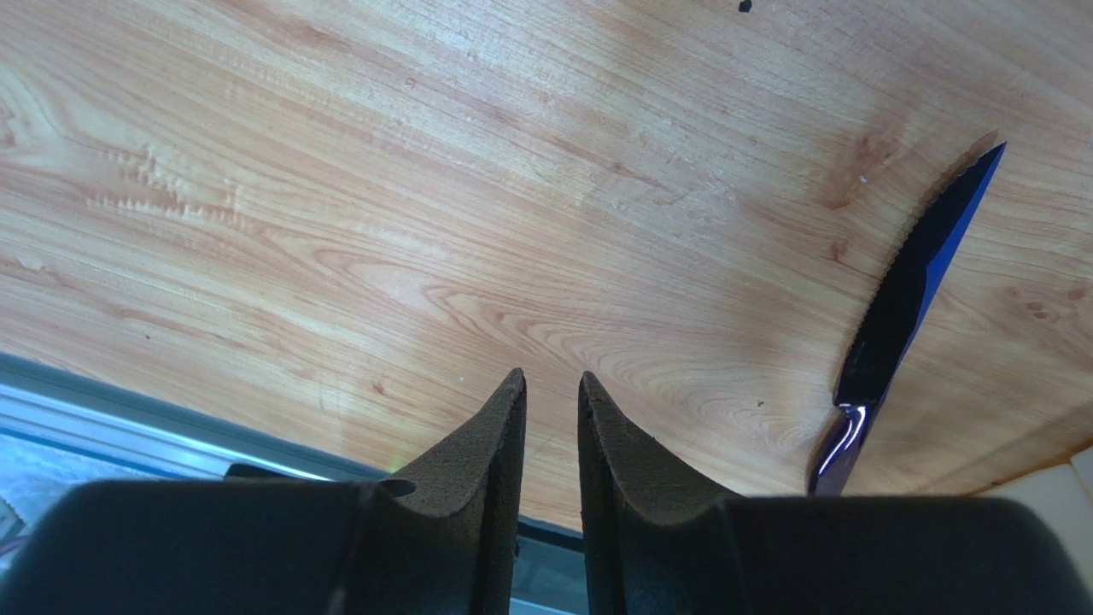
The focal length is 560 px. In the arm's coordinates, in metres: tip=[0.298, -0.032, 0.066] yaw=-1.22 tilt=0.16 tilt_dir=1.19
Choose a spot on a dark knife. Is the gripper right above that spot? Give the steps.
Dark knife: at (916, 272)
Where the gripper would land: (573, 247)
Error right in the image ≈ 0.112 m
Error up in the image ≈ 0.003 m
Image right, in the arm's axes = (cos(yaw), sin(yaw)) = (cos(-1.22), sin(-1.22)) = (0.344, -0.939)
Image up, in the arm's axes = (-sin(yaw), cos(yaw)) = (0.939, 0.344)
Move = error right · image right + error up · image up = 0.112 · (0.344, -0.939) + 0.003 · (0.939, 0.344) = (0.041, -0.104) m
New position = tip + move = (0.298, -0.032) + (0.041, -0.104) = (0.339, -0.136) m
Distance to move = √(0.041² + (-0.104)²) = 0.112 m
Lined up (within 0.02 m)? 0.112 ≥ 0.02, so no
